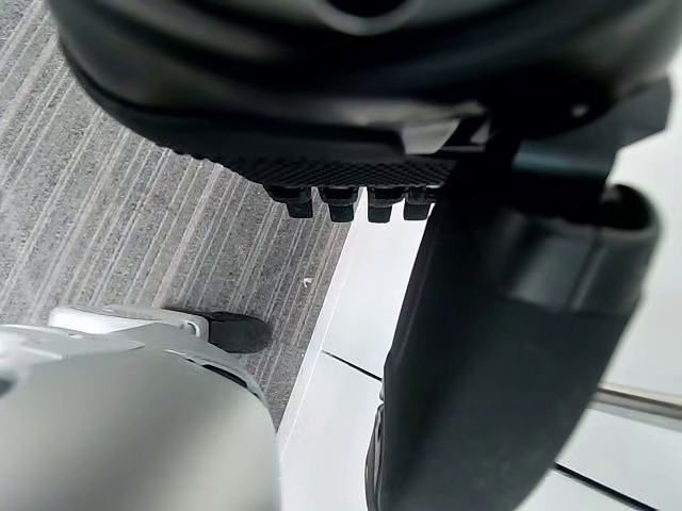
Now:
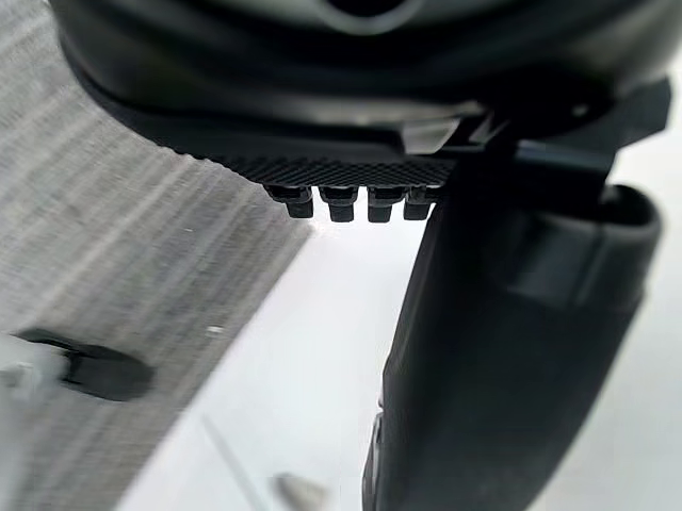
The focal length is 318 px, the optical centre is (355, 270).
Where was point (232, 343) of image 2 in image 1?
[327, 289]
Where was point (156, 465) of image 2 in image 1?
[295, 400]
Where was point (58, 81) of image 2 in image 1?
hidden
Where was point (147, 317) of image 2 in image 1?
[249, 280]
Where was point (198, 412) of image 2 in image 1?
[317, 351]
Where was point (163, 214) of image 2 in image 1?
[232, 182]
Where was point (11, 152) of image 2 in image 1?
[87, 158]
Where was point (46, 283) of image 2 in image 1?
[160, 268]
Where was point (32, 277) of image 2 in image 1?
[147, 266]
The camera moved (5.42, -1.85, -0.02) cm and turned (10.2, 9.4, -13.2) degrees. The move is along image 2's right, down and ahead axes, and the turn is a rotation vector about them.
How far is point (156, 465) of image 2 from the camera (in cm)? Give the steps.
In image 1: (295, 400)
Lens distortion: small
Corrected for the turn = (295, 400) rotated by (-10.2, -9.4, 13.2) degrees = (190, 455)
Disparity in x = 190 - 156 = 34 px
Pixels from centre = 190 - 355 = -165 px
Depth = (focal length * move right - pixels from centre * move ahead) / disparity = (318 * 5.42 - (-165) * (-0.02)) / 34 = (1723.56 - 3.3) / 34 = 1720.26 / 34 = 50.6 cm
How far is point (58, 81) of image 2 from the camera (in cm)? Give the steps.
In image 1: hidden, so can't triangulate
Estimated depth ≈ 52.6 cm
